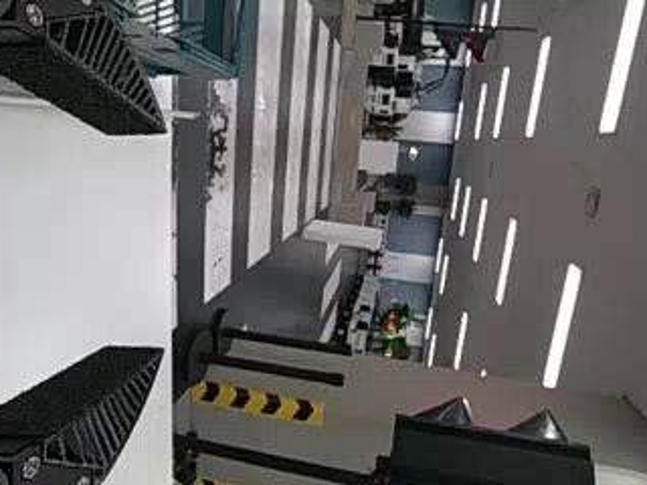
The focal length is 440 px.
distance camera the point at (x=411, y=37)
(Unit: meters) Roughly is fine. Answer in JSON. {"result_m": 9.0}
How much more remote from the camera is the point at (x=391, y=91) than the point at (x=310, y=308)? (Unit: meters) Roughly is fine. Answer in JSON. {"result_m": 2.5}
How far back from the lens is the point at (x=366, y=364)? (Unit: meters) Roughly is fine. Answer in JSON. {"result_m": 3.1}
